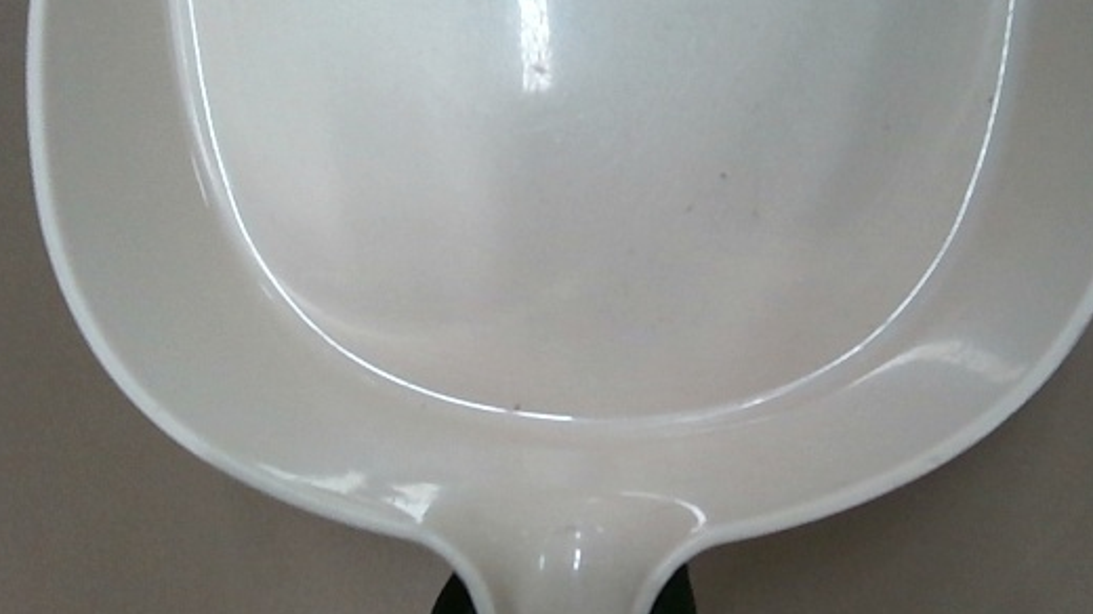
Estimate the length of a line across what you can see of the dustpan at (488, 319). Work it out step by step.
Actual size ≈ 18.8 cm
Endpoints: (78, 319), (1085, 319)
Size in pixels = 1085 - 78 = 1007 px
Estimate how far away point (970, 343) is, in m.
0.173
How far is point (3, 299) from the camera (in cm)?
21.0
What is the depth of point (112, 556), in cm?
20.9
